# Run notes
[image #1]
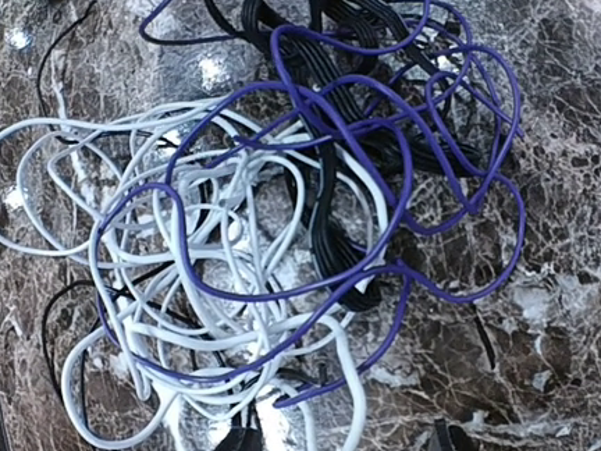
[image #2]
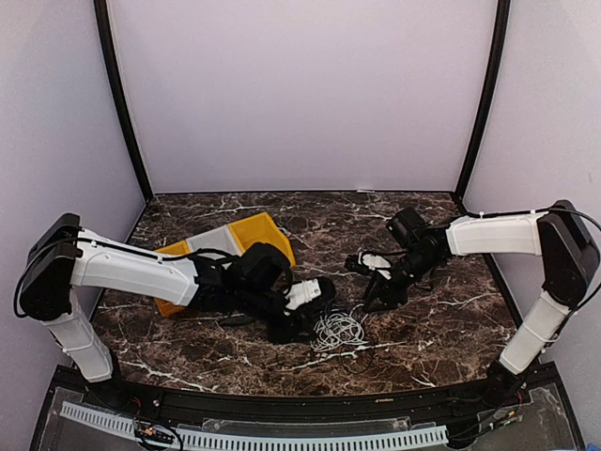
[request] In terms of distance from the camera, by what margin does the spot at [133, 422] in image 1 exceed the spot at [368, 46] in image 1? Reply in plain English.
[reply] Looks like 3.9 centimetres.
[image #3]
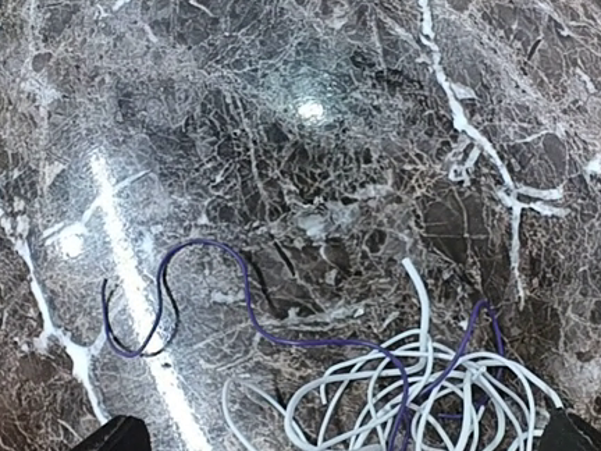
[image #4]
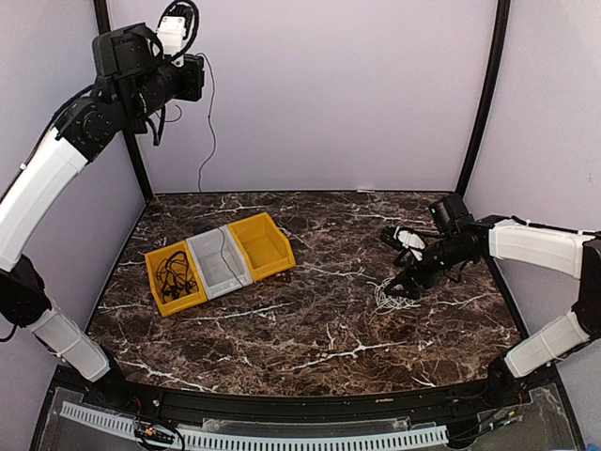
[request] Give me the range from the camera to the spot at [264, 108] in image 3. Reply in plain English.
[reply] Roughly 22.9 centimetres.
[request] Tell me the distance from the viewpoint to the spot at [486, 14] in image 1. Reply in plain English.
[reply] 14.8 centimetres from the camera.
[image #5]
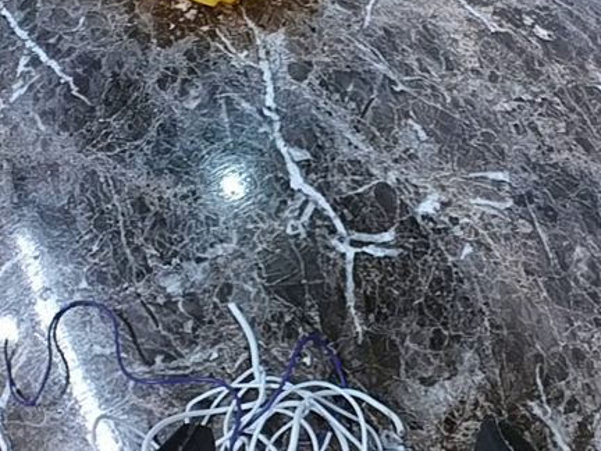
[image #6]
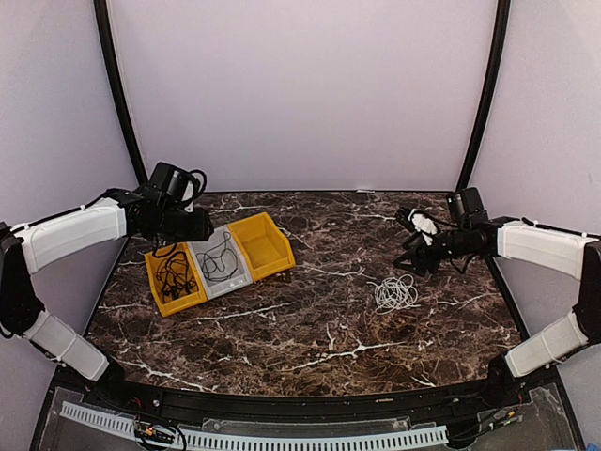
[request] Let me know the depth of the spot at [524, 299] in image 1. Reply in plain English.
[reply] 13.3 centimetres.
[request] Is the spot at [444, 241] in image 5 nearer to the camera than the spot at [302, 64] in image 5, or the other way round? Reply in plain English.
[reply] The spot at [444, 241] in image 5 is closer to the camera.
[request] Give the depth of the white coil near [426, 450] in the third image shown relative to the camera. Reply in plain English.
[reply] Close to 17.8 centimetres.
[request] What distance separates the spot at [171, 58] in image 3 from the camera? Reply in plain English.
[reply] I'd say 24.7 centimetres.
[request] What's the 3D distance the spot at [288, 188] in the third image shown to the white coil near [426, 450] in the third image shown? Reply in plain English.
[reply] 12.9 centimetres
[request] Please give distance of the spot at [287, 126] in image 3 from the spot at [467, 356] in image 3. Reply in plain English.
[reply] It comes to 13.2 centimetres.
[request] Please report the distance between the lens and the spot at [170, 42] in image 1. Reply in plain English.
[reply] About 19.0 centimetres from the camera.
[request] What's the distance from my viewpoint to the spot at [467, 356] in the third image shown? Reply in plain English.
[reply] Roughly 18.3 centimetres from the viewpoint.
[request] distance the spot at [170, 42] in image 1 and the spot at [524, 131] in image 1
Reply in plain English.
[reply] About 14.6 centimetres, straight-line.
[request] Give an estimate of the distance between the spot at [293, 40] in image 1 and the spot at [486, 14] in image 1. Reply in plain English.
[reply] About 7.1 centimetres apart.
